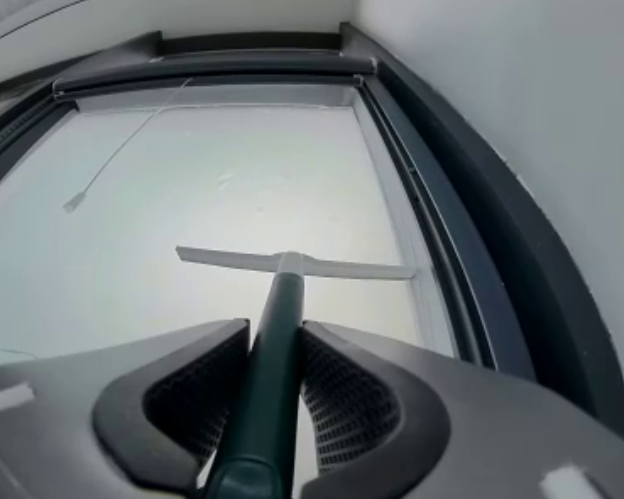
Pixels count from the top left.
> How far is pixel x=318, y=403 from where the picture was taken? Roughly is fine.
10 cm
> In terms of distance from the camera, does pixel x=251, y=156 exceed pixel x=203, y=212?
yep
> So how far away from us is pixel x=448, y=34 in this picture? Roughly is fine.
26 cm
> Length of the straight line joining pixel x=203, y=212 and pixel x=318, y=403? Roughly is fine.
27 cm
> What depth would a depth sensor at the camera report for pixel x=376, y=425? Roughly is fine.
6 cm
